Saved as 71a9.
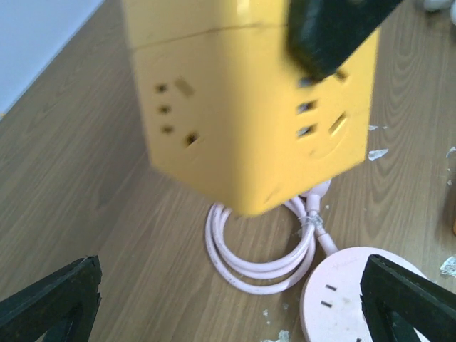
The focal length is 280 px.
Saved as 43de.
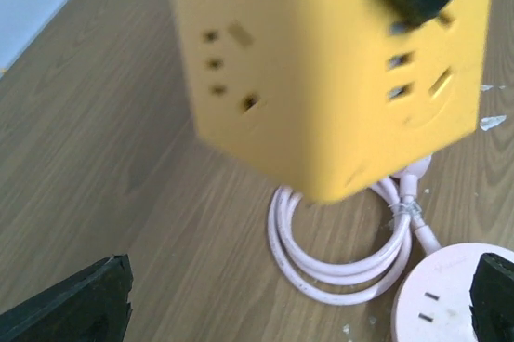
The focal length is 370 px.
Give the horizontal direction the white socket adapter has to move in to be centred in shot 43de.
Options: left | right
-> left
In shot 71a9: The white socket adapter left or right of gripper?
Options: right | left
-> right
